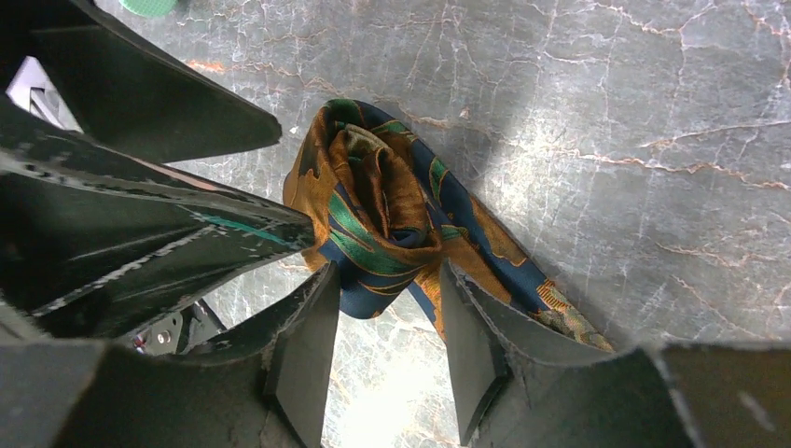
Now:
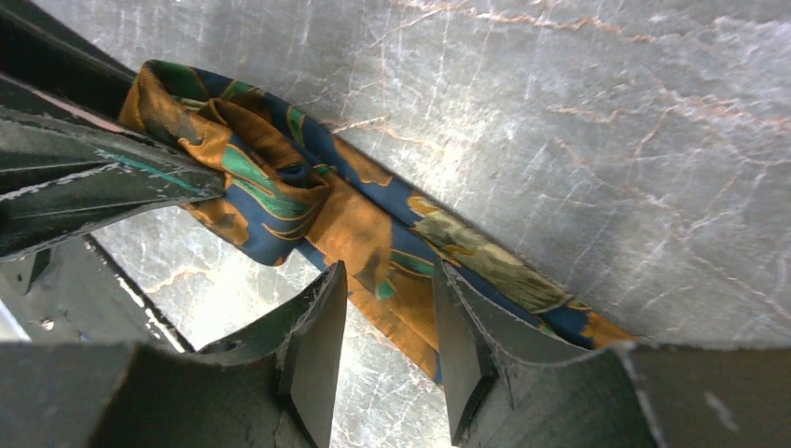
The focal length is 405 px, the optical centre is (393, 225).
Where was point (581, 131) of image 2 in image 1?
[706, 273]
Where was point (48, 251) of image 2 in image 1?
[187, 335]
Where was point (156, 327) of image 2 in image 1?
hidden
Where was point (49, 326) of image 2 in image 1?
hidden
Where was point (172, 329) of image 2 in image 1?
hidden
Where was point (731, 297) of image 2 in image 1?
out of view
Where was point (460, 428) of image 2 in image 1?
on the gripper
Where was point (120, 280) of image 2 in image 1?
hidden
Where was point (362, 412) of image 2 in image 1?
out of view
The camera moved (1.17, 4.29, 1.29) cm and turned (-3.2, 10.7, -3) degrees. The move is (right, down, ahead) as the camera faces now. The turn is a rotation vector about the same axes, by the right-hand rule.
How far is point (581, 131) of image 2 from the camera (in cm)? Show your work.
In image 1: (706, 273)
Lens distortion: small
Without the rotation = (706, 273) rotated by (3.2, -10.7, 3) degrees = (596, 259)
Shift in y = 259 − 131 = 128 px
Pixels from centre = 259 − 225 = 34 px
Depth = (focal length × move down − pixels from centre × move ahead) / shift = (405 × 4.29 − 34 × 1.29) / 128 = (1737.45 − 43.86) / 128 = 1693.59 / 128 = 13.2 cm
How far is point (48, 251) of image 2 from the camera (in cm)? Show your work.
In image 1: (187, 335)
Lens distortion: small
Without the rotation = (187, 335) rotated by (3.2, -10.7, 3) degrees = (79, 309)
Shift in y = 309 − 251 = 58 px
Pixels from centre = 309 − 225 = 84 px
Depth = (focal length × move down − pixels from centre × move ahead) / shift = (405 × 4.29 − 84 × 1.29) / 58 = (1737.45 − 108.36) / 58 = 1629.09 / 58 = 28.1 cm
